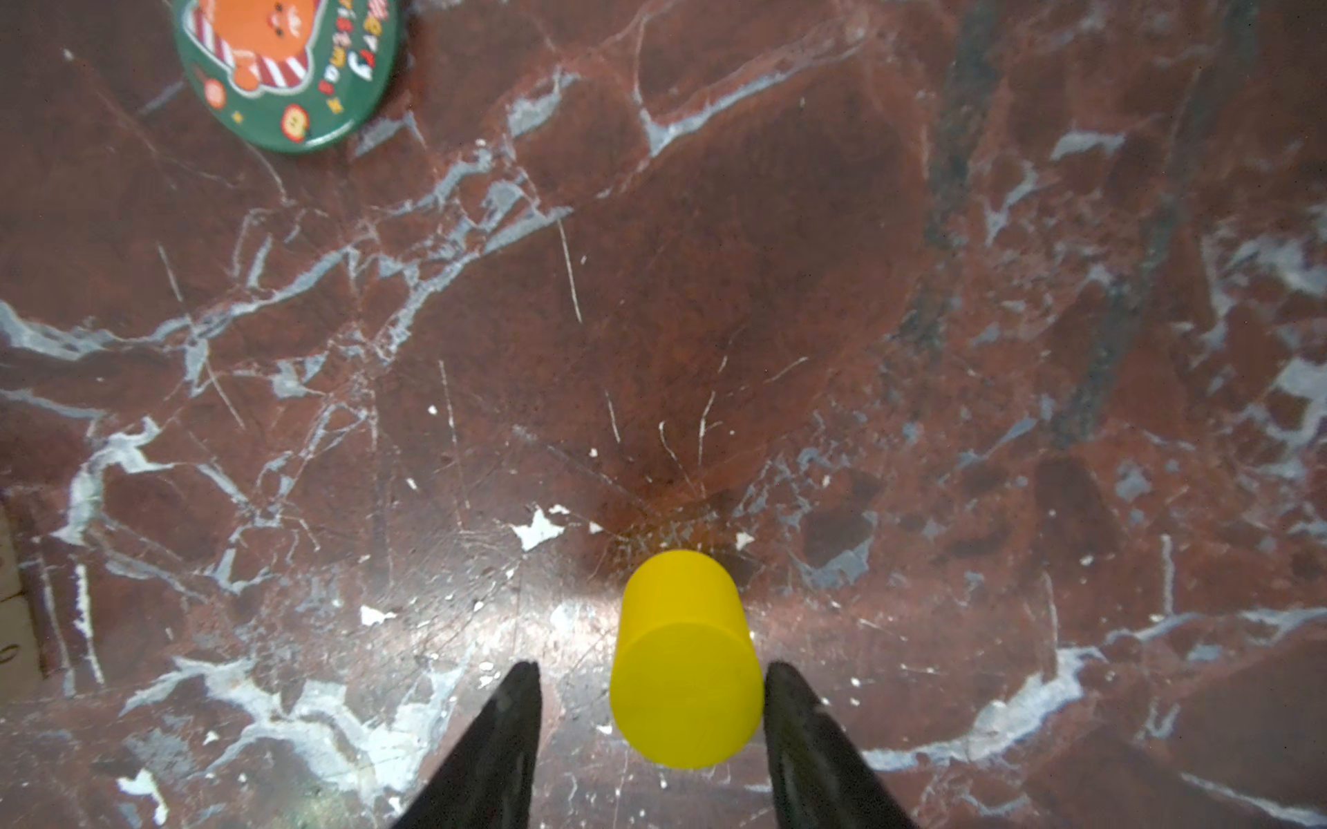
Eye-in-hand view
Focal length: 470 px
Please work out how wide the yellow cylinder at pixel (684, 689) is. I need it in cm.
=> Approximately 3cm
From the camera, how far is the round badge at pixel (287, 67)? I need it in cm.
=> Approximately 10cm
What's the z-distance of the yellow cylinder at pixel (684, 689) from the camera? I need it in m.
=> Approximately 0.09m
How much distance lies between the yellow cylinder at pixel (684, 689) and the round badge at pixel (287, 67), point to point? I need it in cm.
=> Approximately 14cm
